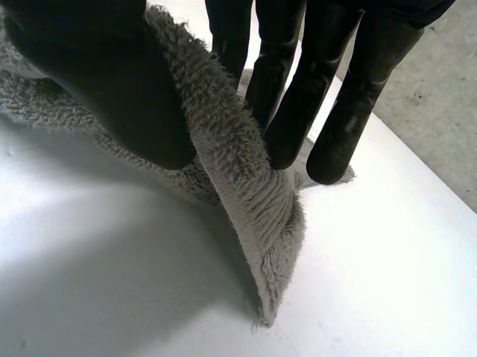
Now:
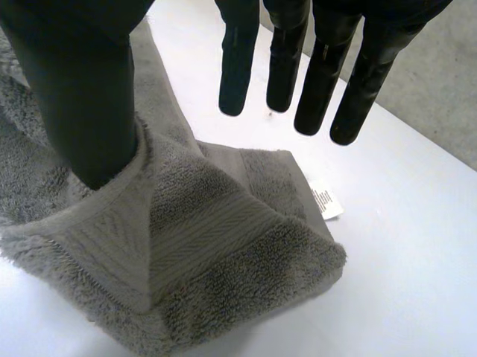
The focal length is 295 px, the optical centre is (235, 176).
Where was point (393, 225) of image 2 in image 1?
[429, 294]
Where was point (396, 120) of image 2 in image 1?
[428, 170]
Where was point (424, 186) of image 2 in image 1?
[457, 250]
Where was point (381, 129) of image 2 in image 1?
[414, 176]
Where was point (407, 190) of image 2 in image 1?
[441, 252]
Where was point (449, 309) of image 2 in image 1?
out of view
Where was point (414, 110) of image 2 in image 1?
[449, 163]
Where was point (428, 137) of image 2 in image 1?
[458, 194]
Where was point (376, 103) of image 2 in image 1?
[407, 146]
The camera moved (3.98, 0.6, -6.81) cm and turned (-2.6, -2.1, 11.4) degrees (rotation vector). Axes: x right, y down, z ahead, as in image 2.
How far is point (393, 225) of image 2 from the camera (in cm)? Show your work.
In image 1: (429, 294)
Lens distortion: small
With the camera's turn undone = (429, 294) rotated by (2.6, 2.1, -11.4) degrees = (461, 240)
Parallax in x = 461 - 393 = 68 px
Pixels from centre = 461 - 235 = 226 px
Depth = (focal length · move right - pixels from centre · move ahead) / parallax = (295 · 3.98 - 226 · (-6.81)) / 68 = (1174.1 - (-1539.06)) / 68 = 2713.16 / 68 = 39.9 cm
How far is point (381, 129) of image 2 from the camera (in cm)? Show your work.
In image 1: (414, 176)
Lens distortion: small
With the camera's turn undone = (414, 176) rotated by (2.6, 2.1, -11.4) degrees = (425, 125)
Parallax in x = 425 - 381 = 44 px
Pixels from centre = 425 - 235 = 190 px
Depth = (focal length · move right - pixels from centre · move ahead) / parallax = (295 · 3.98 - 190 · (-6.81)) / 44 = (1174.1 - (-1293.9)) / 44 = 2468 / 44 = 56.1 cm
